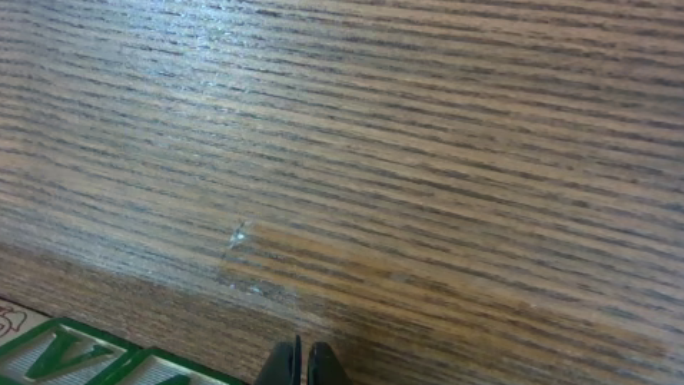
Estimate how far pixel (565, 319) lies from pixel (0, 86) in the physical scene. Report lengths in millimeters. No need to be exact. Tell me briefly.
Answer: roughly 145mm
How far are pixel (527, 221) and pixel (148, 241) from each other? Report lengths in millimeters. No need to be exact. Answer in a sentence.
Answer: I'd say 87mm.
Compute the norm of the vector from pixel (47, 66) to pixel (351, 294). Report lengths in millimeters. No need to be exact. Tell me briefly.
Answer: Just about 93mm.
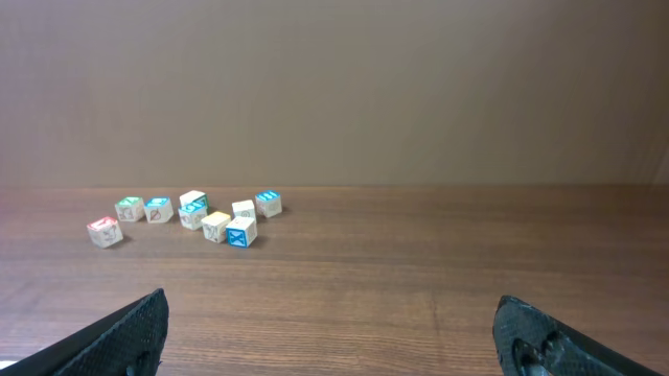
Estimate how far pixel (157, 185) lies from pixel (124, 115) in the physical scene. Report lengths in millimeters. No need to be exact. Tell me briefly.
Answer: roughly 143mm
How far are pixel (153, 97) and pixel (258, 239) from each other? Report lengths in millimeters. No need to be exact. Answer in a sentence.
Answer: I'd say 334mm.
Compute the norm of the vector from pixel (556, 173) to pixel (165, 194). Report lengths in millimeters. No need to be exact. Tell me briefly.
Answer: Just about 726mm.
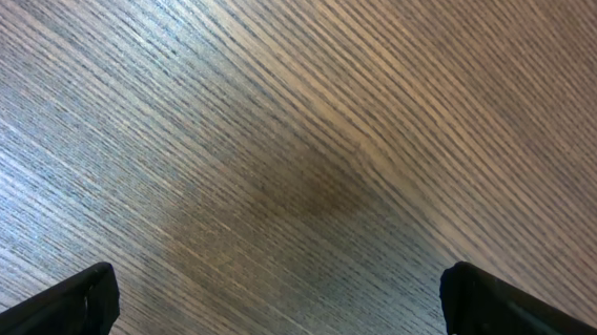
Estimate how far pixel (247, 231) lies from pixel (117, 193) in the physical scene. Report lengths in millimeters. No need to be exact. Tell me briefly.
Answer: roughly 47mm
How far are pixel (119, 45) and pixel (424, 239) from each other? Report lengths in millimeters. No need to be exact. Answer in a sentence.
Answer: I'd say 127mm.
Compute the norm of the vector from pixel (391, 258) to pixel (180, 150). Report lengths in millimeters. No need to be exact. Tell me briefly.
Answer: Just about 86mm.
